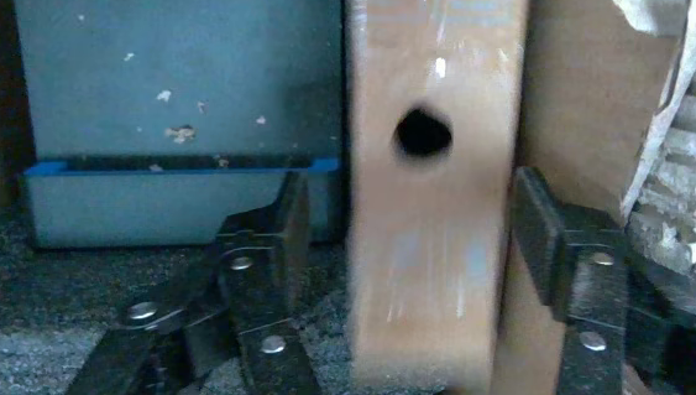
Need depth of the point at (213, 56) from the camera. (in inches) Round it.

10 in.

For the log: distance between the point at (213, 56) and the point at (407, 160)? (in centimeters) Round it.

13 cm.

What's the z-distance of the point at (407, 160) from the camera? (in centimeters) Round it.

17 cm.

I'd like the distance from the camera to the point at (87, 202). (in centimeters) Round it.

26 cm.

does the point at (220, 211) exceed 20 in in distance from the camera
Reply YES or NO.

NO.

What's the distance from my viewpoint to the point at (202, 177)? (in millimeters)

262 mm.

